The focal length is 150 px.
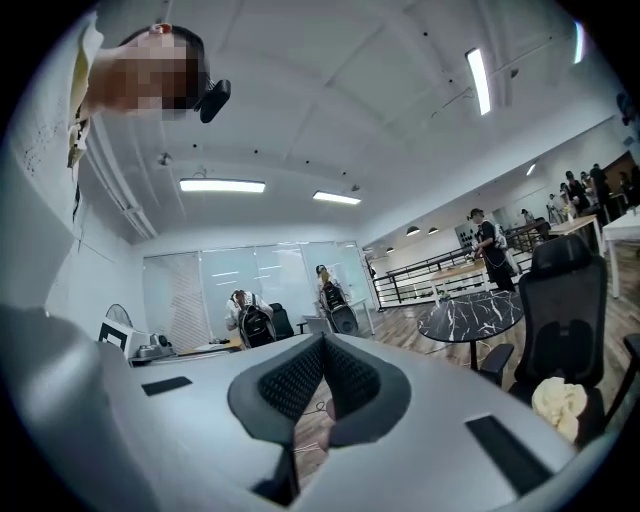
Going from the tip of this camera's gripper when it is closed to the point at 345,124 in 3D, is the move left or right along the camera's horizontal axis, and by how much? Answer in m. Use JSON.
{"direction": "right", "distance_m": 0.503}

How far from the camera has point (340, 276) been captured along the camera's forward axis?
443.3 cm

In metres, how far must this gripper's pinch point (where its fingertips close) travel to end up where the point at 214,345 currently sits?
2.624

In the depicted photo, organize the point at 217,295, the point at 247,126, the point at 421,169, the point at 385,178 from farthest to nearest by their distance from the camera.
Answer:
the point at 385,178, the point at 421,169, the point at 217,295, the point at 247,126

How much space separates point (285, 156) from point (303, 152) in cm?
41.1

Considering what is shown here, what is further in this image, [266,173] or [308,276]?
[308,276]

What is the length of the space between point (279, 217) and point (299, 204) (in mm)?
789

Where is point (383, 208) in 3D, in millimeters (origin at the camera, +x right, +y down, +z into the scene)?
(2061, -1610, 4639)

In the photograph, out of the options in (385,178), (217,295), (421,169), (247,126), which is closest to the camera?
(247,126)

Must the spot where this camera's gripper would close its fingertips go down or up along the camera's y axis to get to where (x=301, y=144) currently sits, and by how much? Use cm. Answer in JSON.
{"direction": "up", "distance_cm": 244.6}

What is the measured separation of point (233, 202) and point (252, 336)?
10.400ft

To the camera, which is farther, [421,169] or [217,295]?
[421,169]

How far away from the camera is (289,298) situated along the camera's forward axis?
3.408m

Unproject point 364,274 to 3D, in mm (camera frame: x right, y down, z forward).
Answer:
(1485, 607, 5032)

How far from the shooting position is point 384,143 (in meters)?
3.037

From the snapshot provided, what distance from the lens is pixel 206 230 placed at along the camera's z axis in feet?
9.621

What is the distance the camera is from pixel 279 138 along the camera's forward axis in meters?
2.467

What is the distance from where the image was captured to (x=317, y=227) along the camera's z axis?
15.140 ft

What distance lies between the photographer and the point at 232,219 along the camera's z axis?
3327mm

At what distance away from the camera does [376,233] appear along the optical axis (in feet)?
16.587

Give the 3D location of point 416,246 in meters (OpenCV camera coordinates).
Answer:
(4.217, -0.463, 5.991)

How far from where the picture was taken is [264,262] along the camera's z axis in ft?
11.198

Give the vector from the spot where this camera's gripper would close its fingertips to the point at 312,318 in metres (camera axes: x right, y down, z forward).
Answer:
(-0.186, 1.283, 3.000)

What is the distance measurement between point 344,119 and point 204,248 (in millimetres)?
4006

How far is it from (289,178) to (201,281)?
122.54 inches

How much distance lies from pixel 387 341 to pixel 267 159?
14.747 ft

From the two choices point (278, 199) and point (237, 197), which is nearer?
point (237, 197)
